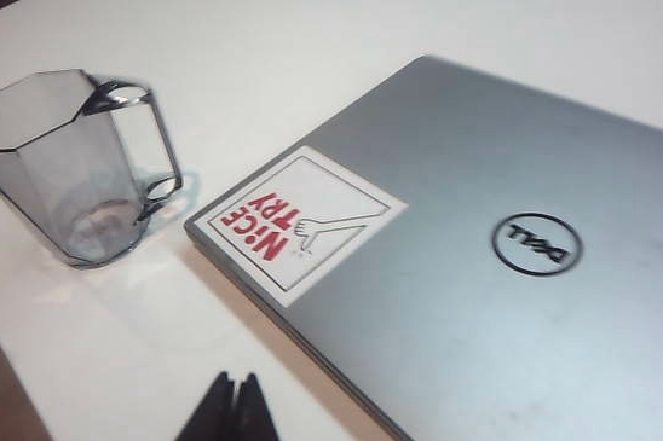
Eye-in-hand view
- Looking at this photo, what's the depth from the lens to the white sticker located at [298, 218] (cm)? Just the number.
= 31.8
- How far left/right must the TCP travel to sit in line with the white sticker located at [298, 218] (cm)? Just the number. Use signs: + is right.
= 0.9
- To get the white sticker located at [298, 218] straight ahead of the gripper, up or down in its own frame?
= down
